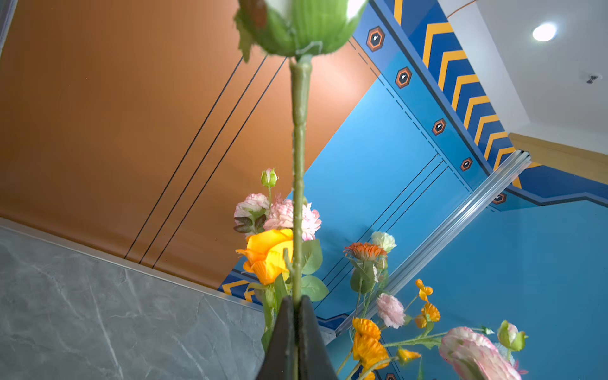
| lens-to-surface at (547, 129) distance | 2.00 metres |
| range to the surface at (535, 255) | 0.61 metres |
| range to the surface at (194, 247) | 0.62 metres |
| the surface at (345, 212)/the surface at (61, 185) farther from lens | the surface at (345, 212) |
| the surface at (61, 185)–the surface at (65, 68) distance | 0.24 metres |
